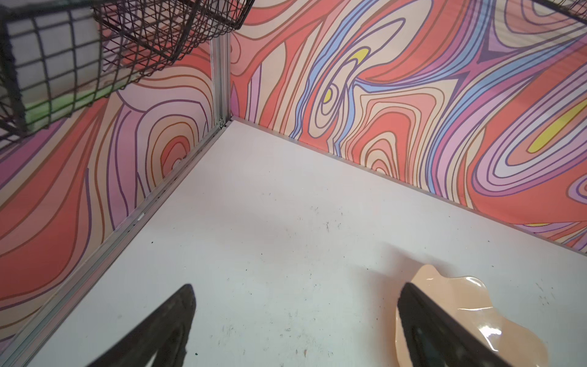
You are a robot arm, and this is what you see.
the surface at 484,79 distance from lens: 41.4 centimetres
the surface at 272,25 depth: 44.4 centimetres
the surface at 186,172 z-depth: 43.7 centimetres
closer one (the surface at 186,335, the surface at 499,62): the surface at 186,335
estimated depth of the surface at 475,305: 34.9 centimetres
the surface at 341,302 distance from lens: 34.3 centimetres
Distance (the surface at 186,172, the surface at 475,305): 58.6 centimetres
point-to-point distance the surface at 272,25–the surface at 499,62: 45.4 centimetres
